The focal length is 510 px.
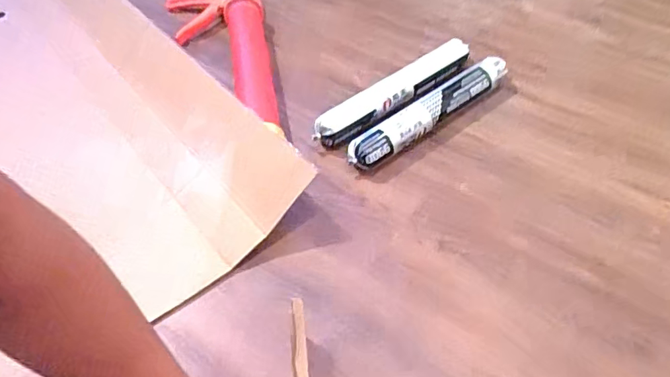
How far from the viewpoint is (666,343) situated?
0.515 meters

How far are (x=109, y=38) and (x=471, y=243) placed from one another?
666 millimetres

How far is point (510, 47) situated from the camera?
847mm

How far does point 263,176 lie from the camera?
2.008 feet

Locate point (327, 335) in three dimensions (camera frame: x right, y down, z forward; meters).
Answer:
(-0.008, 0.156, 0.538)

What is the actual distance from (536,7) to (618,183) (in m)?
0.378

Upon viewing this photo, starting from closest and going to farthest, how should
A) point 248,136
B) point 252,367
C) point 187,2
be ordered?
1. point 252,367
2. point 248,136
3. point 187,2

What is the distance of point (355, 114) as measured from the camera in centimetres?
70.8

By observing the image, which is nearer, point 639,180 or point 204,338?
point 204,338

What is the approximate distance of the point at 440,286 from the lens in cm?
55.9

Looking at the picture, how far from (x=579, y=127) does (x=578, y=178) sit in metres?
0.090

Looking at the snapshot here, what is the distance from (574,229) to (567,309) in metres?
0.107

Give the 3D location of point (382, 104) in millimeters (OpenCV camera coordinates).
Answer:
(67, -118, 719)

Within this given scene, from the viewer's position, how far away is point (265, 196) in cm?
60.4

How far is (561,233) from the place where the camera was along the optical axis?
0.591 meters

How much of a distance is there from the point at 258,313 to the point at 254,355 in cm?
4.8

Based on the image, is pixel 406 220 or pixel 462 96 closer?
pixel 406 220

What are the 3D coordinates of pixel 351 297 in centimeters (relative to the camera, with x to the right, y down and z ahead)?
(1.9, 12.1, 56.6)

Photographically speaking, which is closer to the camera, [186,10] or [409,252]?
[409,252]

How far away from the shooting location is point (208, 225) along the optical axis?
24.82 inches

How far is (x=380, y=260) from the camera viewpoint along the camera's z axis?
58.9 centimetres

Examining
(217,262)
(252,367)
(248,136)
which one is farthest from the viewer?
(248,136)

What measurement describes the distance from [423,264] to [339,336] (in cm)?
12.6
